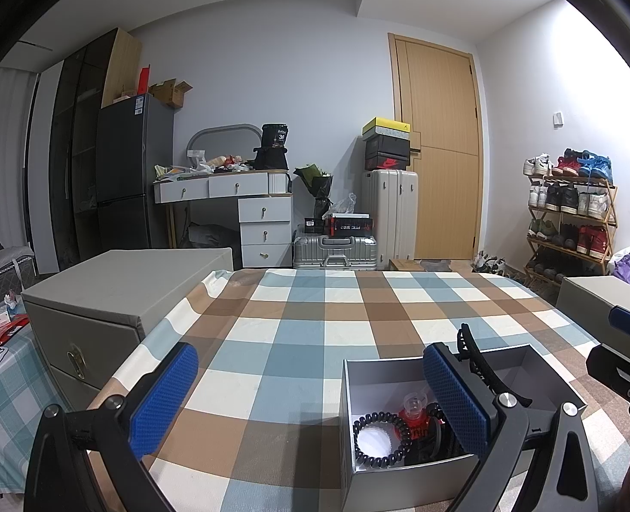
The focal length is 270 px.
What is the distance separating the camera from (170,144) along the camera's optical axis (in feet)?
6.04

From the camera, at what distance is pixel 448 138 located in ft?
6.51

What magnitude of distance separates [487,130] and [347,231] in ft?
6.16

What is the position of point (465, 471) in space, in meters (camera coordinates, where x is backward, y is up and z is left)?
(-0.092, -0.119, -0.086)

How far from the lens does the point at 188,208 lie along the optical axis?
78.32 inches

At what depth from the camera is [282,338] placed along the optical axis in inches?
12.72

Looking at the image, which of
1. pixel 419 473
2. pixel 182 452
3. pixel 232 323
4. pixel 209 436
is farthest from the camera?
pixel 232 323

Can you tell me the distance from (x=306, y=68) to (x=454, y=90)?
1352 mm

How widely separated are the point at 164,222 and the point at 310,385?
195.6cm

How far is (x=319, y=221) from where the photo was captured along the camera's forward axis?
1609mm

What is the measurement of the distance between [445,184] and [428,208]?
281 millimetres

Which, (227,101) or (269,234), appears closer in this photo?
(269,234)

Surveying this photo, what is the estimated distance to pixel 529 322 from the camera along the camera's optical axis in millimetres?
325

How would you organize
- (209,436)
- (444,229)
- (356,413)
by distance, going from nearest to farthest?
1. (209,436)
2. (356,413)
3. (444,229)

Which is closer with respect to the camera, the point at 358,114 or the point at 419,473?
the point at 419,473

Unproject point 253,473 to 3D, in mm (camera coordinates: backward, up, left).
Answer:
(-137, -153, 43)

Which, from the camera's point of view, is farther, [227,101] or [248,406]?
[227,101]

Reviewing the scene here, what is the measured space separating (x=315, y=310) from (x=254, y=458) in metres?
0.26

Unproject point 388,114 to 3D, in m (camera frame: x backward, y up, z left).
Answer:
(-1.924, 1.188, -0.611)

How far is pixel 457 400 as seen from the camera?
67 mm

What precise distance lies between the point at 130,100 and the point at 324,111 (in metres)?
1.52

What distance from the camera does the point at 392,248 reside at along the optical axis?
1.68 m

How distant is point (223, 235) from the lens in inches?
74.97
